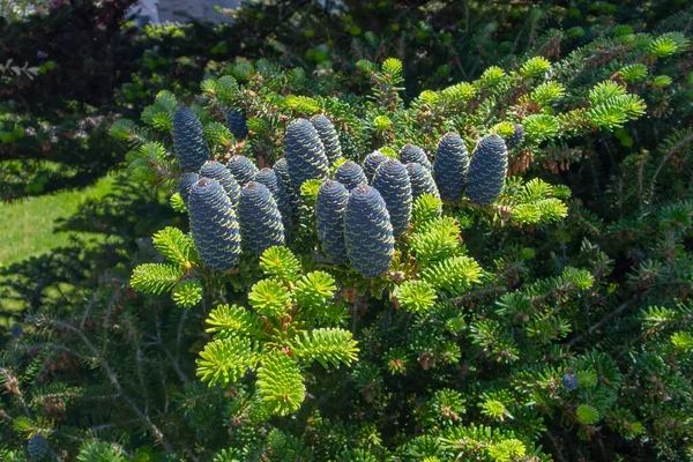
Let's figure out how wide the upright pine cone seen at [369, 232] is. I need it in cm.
I'd estimate 3.7 centimeters.
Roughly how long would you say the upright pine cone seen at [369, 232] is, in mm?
Probably 71 millimeters.
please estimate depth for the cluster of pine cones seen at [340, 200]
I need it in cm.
The depth is 72.3 centimeters.
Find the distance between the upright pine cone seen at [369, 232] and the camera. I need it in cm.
Estimated at 69.3 centimeters.
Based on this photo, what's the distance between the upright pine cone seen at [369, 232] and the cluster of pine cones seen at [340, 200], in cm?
It comes to 4.6 centimeters.
